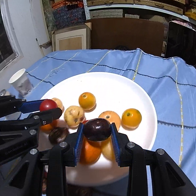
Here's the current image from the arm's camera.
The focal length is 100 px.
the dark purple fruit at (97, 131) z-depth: 3.9 in
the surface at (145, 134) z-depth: 6.0 in
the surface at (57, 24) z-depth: 46.1 in
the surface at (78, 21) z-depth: 41.4 in
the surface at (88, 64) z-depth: 14.9 in
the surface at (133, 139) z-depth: 6.4 in
